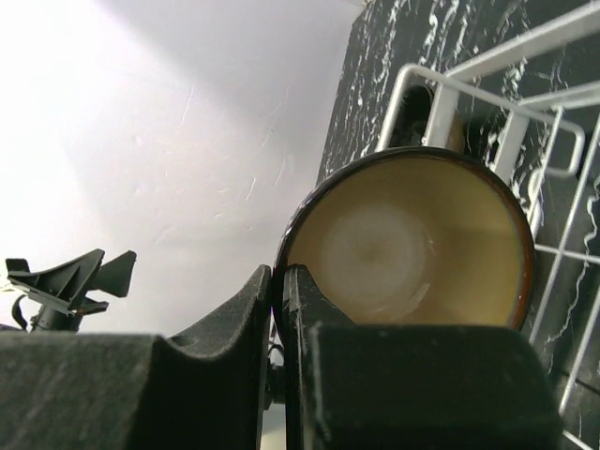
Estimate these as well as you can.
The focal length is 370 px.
Prompt: Out of the tan-gold bowl located at [402, 243] and the point at [497, 163], which one is the farther away?
Response: point at [497, 163]

Prompt: Out of the point at [464, 234] and the point at [220, 179], which one is the farther away?
Response: point at [220, 179]

Prompt: Out of the point at [268, 379] and the point at [96, 85], which one is the farther away?
Response: point at [96, 85]

Prompt: Out of the point at [397, 179] and the point at [47, 232], which one is the farther away?
Response: point at [47, 232]

